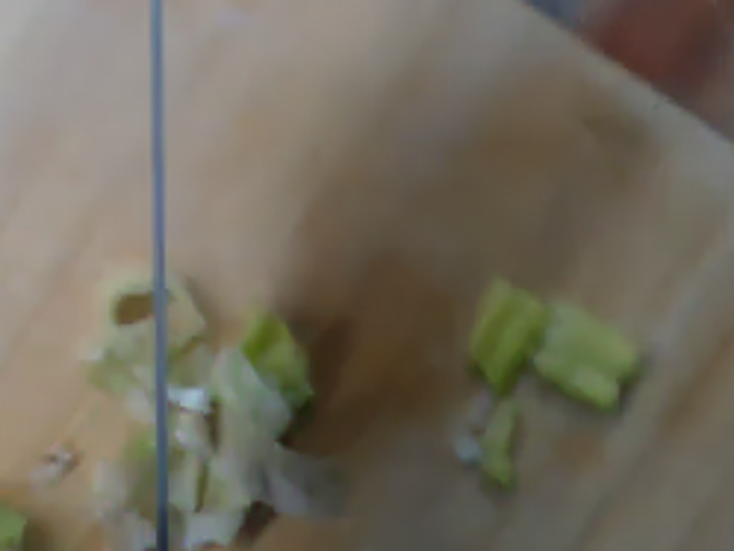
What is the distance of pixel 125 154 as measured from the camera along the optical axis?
30.9cm

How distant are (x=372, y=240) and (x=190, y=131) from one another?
0.050 m

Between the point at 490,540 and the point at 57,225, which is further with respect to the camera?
the point at 490,540

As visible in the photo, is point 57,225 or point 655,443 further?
point 655,443

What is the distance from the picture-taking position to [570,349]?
0.323 meters

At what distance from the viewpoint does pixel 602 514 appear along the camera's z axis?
0.332m

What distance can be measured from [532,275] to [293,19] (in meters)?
0.083

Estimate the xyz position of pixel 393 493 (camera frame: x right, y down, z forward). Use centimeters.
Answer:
(0.6, 5.2, 32.6)

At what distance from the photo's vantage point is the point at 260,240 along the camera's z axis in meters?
0.315

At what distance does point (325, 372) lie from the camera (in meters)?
0.321

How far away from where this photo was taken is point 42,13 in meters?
0.302

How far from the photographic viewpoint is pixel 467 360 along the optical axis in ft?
1.063

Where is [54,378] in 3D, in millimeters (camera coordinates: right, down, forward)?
(-74, 25, 313)

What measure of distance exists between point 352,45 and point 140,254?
0.070 m

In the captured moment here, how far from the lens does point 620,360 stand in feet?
1.058

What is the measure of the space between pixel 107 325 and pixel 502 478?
0.334ft

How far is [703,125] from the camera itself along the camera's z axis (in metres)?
0.326

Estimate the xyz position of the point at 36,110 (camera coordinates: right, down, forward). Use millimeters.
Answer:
(-77, -39, 305)

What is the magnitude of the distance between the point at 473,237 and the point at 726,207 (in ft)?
0.195
